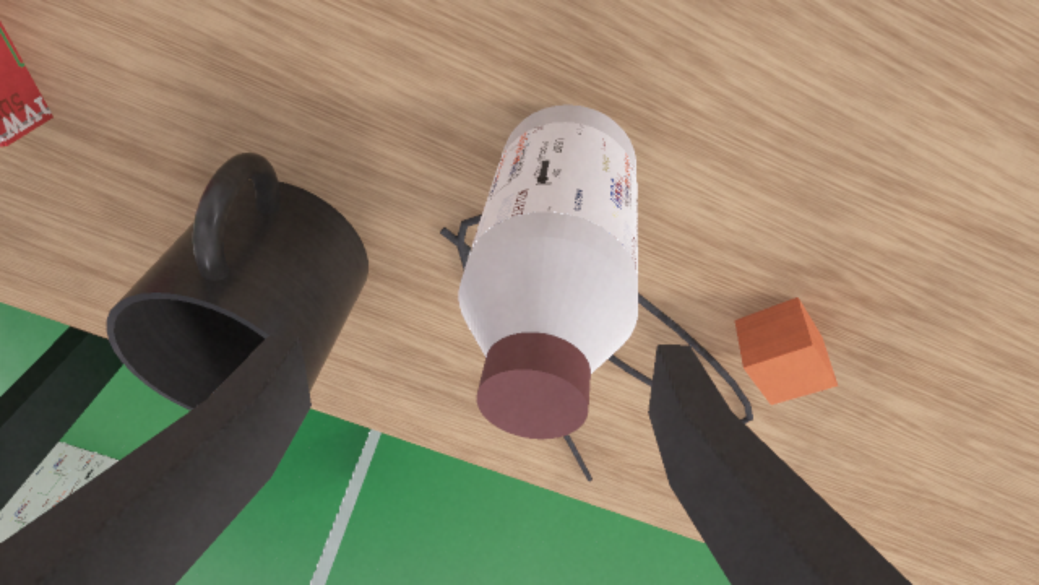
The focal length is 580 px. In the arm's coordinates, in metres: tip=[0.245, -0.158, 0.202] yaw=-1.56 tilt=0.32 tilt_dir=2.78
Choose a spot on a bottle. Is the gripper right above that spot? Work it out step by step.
Bottle: pixel (552, 270)
Where the gripper would land: (545, 108)
Gap right in the image ≈ 0.013 m
Gap up in the image ≈ -0.003 m
Image right, in the arm's axes = (cos(yaw), sin(yaw)) = (cos(-1.56), sin(-1.56)) = (0.011, -1.000)
Image up, in the arm's axes = (-sin(yaw), cos(yaw)) = (1.000, 0.011)
Move = gap right × image right + gap up × image up = 0.013 × (0.011, -1.000) + (-0.003) × (1.000, 0.011) = (-0.003, -0.013) m
Target = tip + move = (0.245, -0.158) + (-0.003, -0.013) = (0.242, -0.171) m
Length of the move = √((-0.003)² + (-0.013)²) = 0.013 m
Lined up (within 0.02 m)? 0.013 < 0.02, so yes
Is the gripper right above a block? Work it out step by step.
Block: pixel (784, 351)
Where the gripper would land: (545, 108)
Gap right in the image ≈ 0.113 m
Gap up in the image ≈ -0.091 m
Image right, in the arm's axes = (cos(yaw), sin(yaw)) = (cos(-1.56), sin(-1.56)) = (0.011, -1.000)
Image up, in the arm's axes = (-sin(yaw), cos(yaw)) = (1.000, 0.011)
Move = gap right × image right + gap up × image up = 0.113 × (0.011, -1.000) + (-0.091) × (1.000, 0.011) = (-0.090, -0.114) m
Target = tip + move = (0.245, -0.158) + (-0.090, -0.114) = (0.155, -0.272) m
Length of the move = √((-0.090)² + (-0.114)²) = 0.145 m
Lined up (within 0.02 m)? 0.145 ≥ 0.02, so no
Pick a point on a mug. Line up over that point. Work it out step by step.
Mug: pixel (258, 283)
Where the gripper would land: (545, 108)
Gap right in the image ≈ -0.104 m
Gap up in the image ≈ -0.052 m
Image right, in the arm's axes = (cos(yaw), sin(yaw)) = (cos(-1.56), sin(-1.56)) = (0.011, -1.000)
Image up, in the arm's axes = (-sin(yaw), cos(yaw)) = (1.000, 0.011)
Move = gap right × image right + gap up × image up = -0.104 × (0.011, -1.000) + (-0.052) × (1.000, 0.011) = (-0.053, 0.103) m
Target = tip + move = (0.245, -0.158) + (-0.053, 0.103) = (0.192, -0.055) m
Length of the move = √((-0.053)² + 0.103²) = 0.116 m
Already lined up (within 0.02 m)? 0.116 ≥ 0.02, so no
